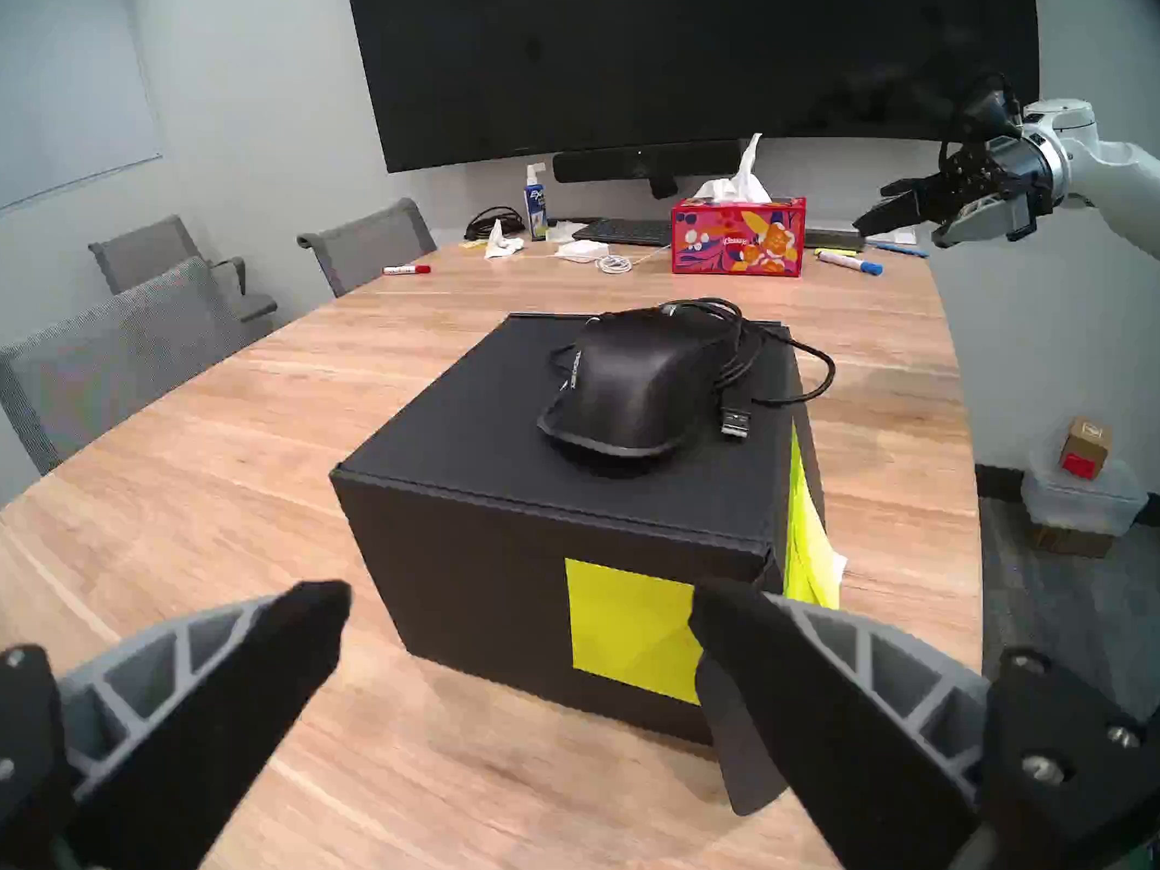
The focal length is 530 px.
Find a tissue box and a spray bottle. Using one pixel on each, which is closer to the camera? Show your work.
Tissue box: pixel (736, 242), depth ≈ 89.2 cm
Spray bottle: pixel (535, 205), depth ≈ 132.9 cm
Depths: 89.2 < 132.9
Closer: tissue box
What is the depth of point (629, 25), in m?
1.087
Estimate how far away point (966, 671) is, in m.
0.062
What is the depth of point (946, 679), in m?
0.062
